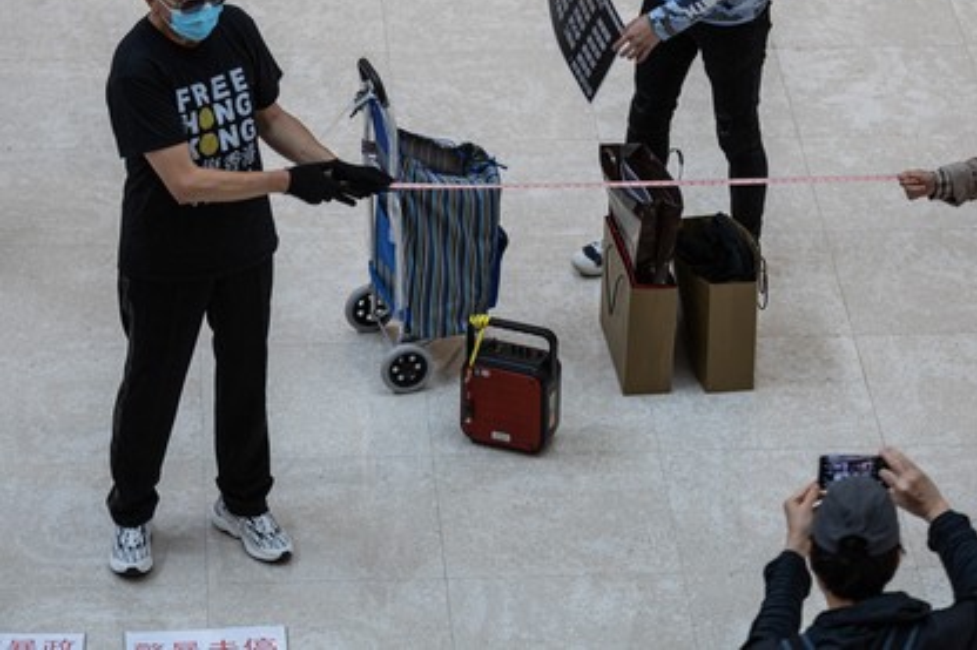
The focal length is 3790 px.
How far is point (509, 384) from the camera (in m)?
10.67
